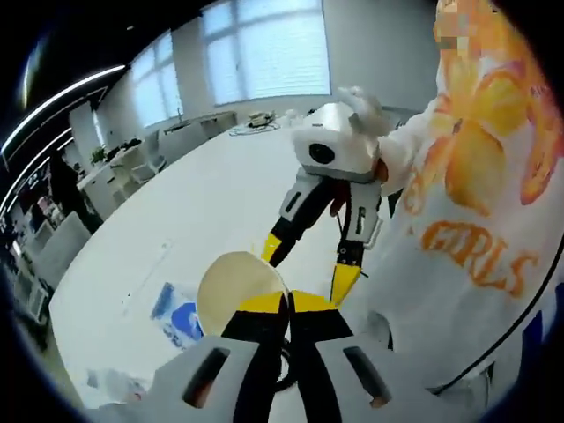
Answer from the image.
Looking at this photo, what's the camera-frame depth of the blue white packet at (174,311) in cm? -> Approx. 29.0 cm
